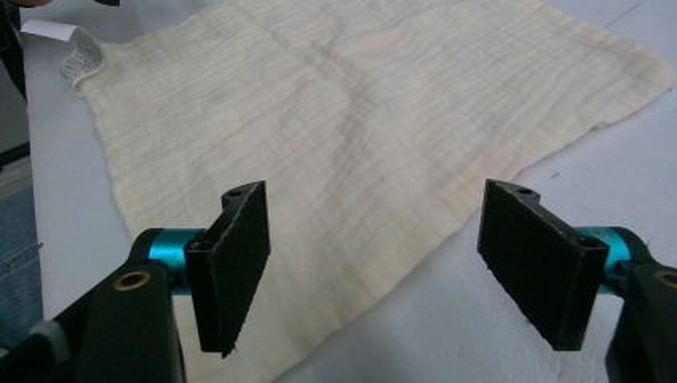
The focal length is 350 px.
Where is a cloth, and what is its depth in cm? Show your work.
Position in the image: (336, 102)
Edges: (131, 233), (613, 37)
Apparent size = √((613 - 131)² + (233 - 37)²) = 520 px
True size ≈ 29.6 cm
Depth = focal length × true size / apparent size = 350 × 29.6 / 520 = 19.9 cm
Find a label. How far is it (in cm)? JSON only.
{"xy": [75, 55], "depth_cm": 26.6}
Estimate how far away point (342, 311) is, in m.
0.14
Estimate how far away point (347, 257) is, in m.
0.15
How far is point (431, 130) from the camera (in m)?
0.18
